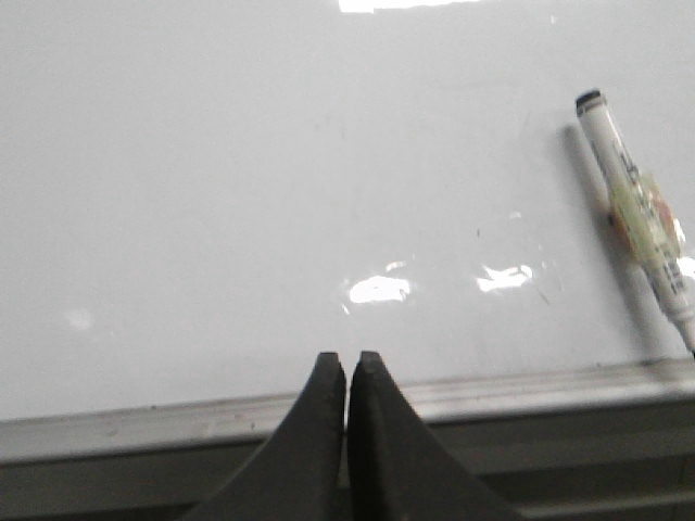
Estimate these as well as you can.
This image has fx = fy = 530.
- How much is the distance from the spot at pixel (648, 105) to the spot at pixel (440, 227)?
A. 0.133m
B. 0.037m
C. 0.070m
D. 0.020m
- A
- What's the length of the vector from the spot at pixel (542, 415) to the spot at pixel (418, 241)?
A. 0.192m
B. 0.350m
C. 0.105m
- C
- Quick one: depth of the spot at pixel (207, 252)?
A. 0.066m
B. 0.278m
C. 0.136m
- B
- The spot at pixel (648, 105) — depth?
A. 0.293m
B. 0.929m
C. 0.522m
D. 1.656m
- A
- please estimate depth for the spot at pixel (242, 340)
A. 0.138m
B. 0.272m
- B
